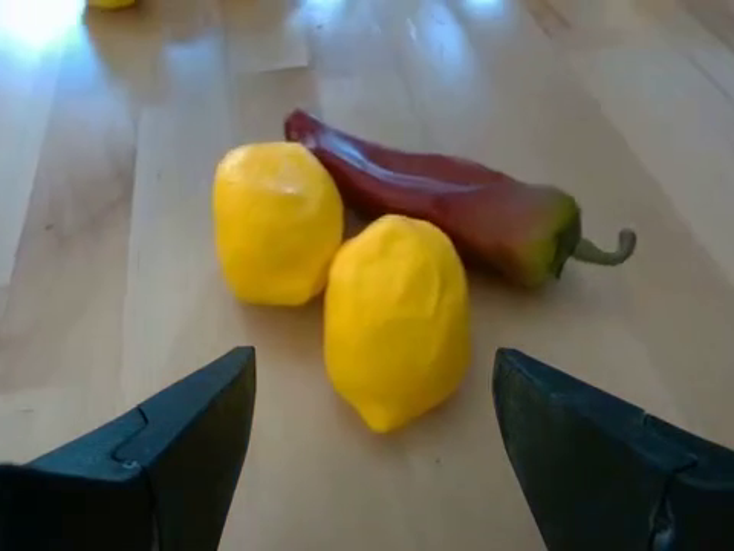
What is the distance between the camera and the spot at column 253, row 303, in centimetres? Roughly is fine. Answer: 19 centimeters
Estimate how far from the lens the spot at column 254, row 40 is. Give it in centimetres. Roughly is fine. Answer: 29 centimeters
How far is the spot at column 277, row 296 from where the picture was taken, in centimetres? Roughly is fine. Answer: 17 centimeters
